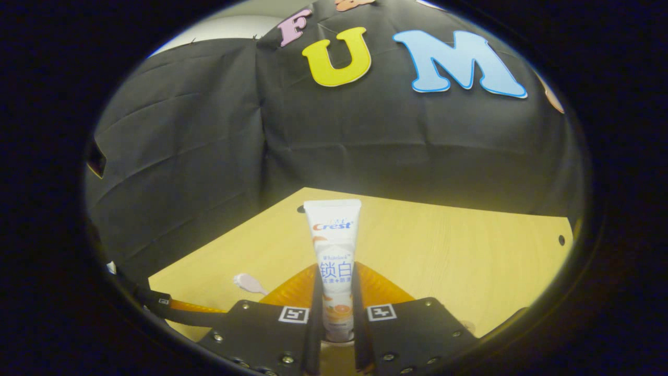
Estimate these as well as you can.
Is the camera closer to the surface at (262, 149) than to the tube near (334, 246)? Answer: No
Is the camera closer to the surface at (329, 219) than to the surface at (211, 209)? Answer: Yes
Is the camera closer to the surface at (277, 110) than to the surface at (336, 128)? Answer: No
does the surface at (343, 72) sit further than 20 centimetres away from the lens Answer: Yes
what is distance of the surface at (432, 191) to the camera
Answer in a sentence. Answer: From the viewpoint of this photo, the surface at (432, 191) is 45.1 centimetres away.
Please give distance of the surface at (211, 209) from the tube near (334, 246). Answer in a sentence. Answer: The distance separating the surface at (211, 209) and the tube near (334, 246) is roughly 94.9 centimetres.
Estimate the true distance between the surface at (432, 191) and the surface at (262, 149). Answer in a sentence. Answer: A straight line from the surface at (432, 191) to the surface at (262, 149) would be 85.7 centimetres long.
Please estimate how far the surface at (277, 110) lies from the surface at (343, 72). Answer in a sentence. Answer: Measured point to point, the surface at (277, 110) and the surface at (343, 72) are 40.8 centimetres apart.
